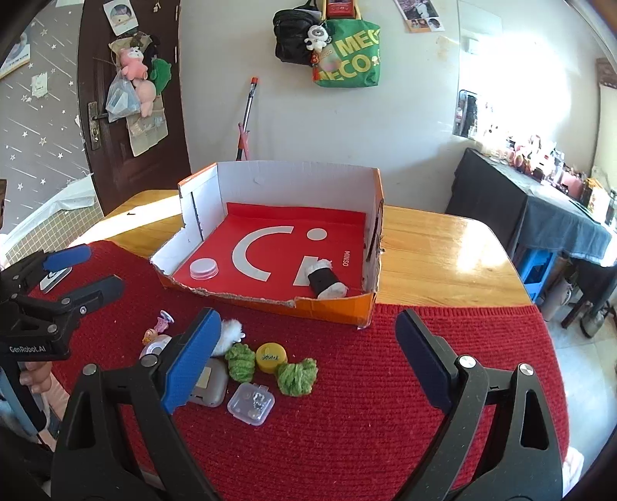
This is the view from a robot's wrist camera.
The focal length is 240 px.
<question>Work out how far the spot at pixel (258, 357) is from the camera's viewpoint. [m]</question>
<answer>0.205</answer>
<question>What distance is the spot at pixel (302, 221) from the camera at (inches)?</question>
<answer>15.6</answer>
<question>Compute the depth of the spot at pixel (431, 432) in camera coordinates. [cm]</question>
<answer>14.3</answer>
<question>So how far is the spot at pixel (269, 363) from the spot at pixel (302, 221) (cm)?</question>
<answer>25.2</answer>
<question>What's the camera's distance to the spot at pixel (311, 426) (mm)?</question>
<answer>161</answer>
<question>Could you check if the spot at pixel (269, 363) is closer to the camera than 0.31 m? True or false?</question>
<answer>True</answer>
